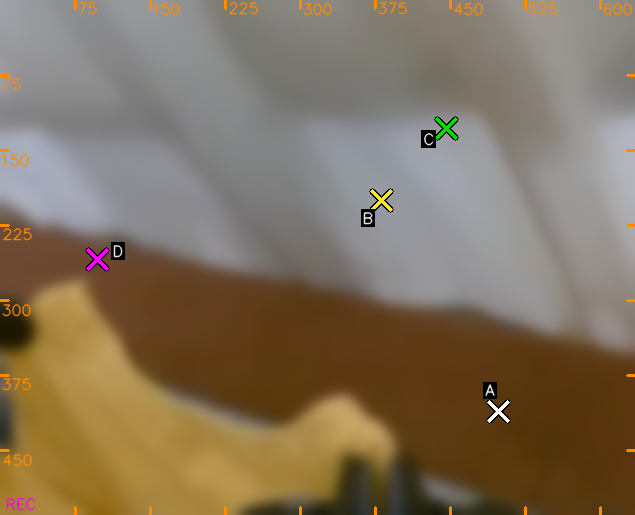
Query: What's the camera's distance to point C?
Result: 272 millimeters.
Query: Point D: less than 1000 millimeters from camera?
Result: Yes.
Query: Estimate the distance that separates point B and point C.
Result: 59 millimeters.
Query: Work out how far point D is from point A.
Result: 343 millimeters.
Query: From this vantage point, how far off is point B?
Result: 320 millimeters.
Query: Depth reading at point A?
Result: 291 millimeters.
